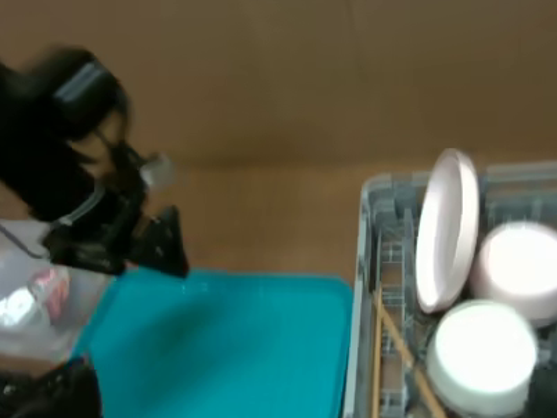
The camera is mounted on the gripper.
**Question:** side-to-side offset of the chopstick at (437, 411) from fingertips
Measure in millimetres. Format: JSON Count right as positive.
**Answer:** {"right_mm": 128}

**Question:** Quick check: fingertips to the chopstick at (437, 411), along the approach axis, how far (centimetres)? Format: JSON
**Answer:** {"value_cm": 26.8}

